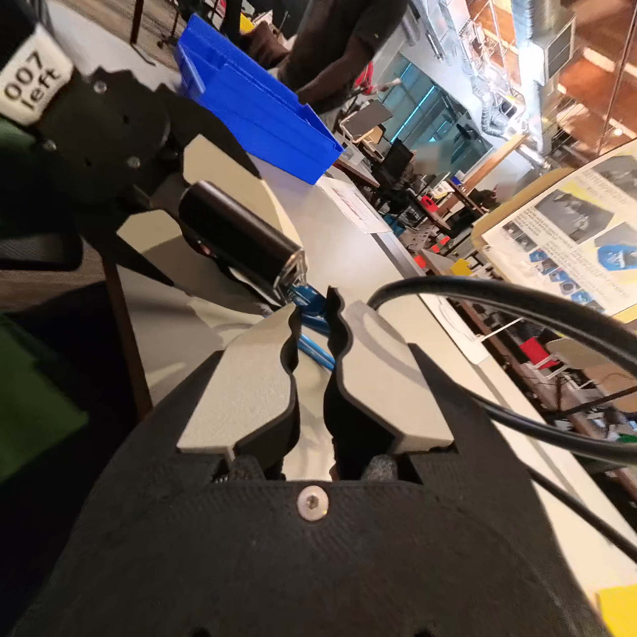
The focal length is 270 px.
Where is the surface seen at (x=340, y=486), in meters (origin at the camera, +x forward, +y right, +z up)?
(0.052, 0.004, -0.033)

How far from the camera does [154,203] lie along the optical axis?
0.529ft

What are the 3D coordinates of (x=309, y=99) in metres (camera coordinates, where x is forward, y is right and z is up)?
(1.175, -0.040, 0.965)

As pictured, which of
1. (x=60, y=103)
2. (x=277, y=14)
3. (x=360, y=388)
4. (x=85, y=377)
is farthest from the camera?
(x=277, y=14)

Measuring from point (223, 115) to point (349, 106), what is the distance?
11.437ft

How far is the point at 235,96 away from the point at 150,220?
414 mm

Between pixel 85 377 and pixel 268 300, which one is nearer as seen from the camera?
pixel 268 300

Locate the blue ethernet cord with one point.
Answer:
(317, 352)

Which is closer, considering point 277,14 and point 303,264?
point 303,264

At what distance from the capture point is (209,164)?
0.145 metres

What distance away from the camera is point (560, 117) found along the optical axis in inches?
192.21

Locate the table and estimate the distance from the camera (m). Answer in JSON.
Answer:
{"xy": [344, 241], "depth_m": 0.547}

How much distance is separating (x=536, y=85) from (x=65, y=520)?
5.789 meters

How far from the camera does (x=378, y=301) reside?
121 millimetres

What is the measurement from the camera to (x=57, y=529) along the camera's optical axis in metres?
0.179

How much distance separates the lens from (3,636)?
0.144 metres

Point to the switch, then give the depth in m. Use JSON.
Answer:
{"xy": [238, 238], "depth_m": 0.108}

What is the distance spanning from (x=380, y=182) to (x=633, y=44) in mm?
2970

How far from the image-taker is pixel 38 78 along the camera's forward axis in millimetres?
122

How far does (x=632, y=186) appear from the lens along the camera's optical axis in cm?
53.2
